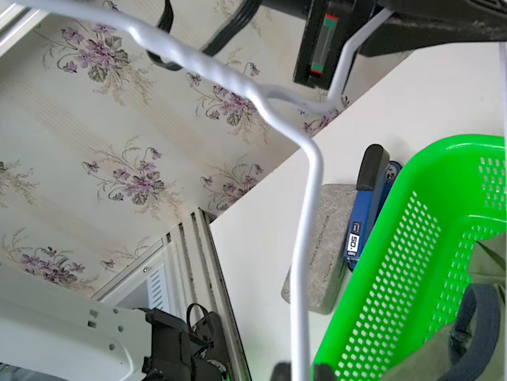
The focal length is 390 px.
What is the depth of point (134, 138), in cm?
61.9
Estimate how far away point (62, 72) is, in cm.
53.3
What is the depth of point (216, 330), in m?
0.54
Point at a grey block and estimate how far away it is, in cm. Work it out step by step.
Location: (339, 193)
Edge pixels: (322, 314), (338, 184)
Size in pixels = sqrt((338 - 322)^2 + (314 - 184)^2) = 131 px
True size ≈ 16.0 cm
Distance = focal length * true size / size in pixels = 390 * 16.0 / 131 = 47.6 cm
